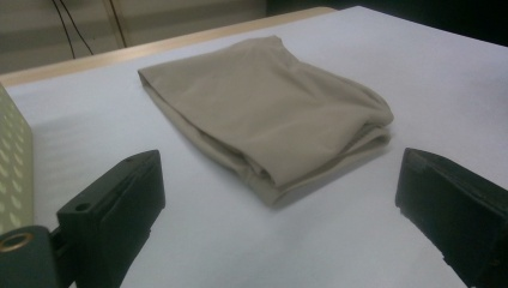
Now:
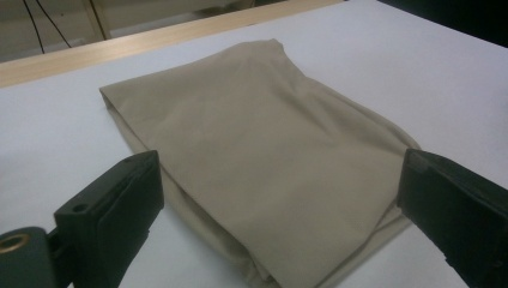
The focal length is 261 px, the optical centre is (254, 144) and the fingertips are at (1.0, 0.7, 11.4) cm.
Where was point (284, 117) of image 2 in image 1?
[280, 86]
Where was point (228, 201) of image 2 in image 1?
[234, 135]
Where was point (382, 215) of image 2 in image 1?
[350, 142]
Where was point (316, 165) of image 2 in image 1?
[302, 116]
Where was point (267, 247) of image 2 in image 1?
[261, 155]
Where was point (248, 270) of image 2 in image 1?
[247, 173]
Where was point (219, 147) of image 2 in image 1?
[228, 106]
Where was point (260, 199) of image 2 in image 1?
[258, 134]
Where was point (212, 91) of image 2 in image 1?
[224, 71]
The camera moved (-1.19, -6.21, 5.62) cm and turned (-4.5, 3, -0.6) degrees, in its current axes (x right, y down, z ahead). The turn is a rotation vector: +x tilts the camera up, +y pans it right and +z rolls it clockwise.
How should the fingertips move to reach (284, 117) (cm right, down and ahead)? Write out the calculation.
Same point in image 1: (280, 86)
Lens distortion: small
With the camera's turn undone = (280, 86) rotated by (4.5, -3, 0.6) degrees = (267, 65)
Disparity in y = 65 − 117 = -52 px
Pixels from centre = 65 − 144 = -79 px
Depth = (focal length × move down − pixels from centre × move ahead) / disparity = (261 × (-6.21) − (-79) × 5.62) / (-52) = (-1620.81 − (-443.98)) / (-52) = -1176.83 / (-52) = 22.6 cm
Right of the camera = (x − centre x) × depth / focal length = (284 − 254) × 22.6 / 261 = 2.6 cm
Down from the camera = (y − centre y) × depth / focal length = (117 − 144) × 22.6 / 261 = -2.3 cm
From the fingertips = (right, down, depth) − fingertips = (2.6, -2.3, 22.6) − (1.0, 0.7, 11.4) = (1.6, -3.0, 11.2) cm
Is that point where the fingertips would close? no
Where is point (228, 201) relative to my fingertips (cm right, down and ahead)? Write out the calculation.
Same point in image 1: (234, 135)
Lens distortion: small
With the camera's turn undone = (234, 135) rotated by (4.5, -3, 0.6) degrees = (220, 114)
Disparity in y = 114 − 201 = -87 px
Pixels from centre = 114 − 144 = -30 px
Depth = (focal length × move down − pixels from centre × move ahead) / disparity = (261 × (-6.21) − (-30) × 5.62) / (-87) = (-1620.81 − (-168.6)) / (-87) = -1452.21 / (-87) = 16.7 cm
Right of the camera = (x − centre x) × depth / focal length = (228 − 254) × 16.7 / 261 = -1.7 cm
Down from the camera = (y − centre y) × depth / focal length = (201 − 144) × 16.7 / 261 = 3.6 cm
From the fingertips = (right, down, depth) − fingertips = (-1.7, 3.6, 16.7) − (1.0, 0.7, 11.4) = (-2.7, 2.9, 5.3) cm
Is that point where the fingertips would close? no
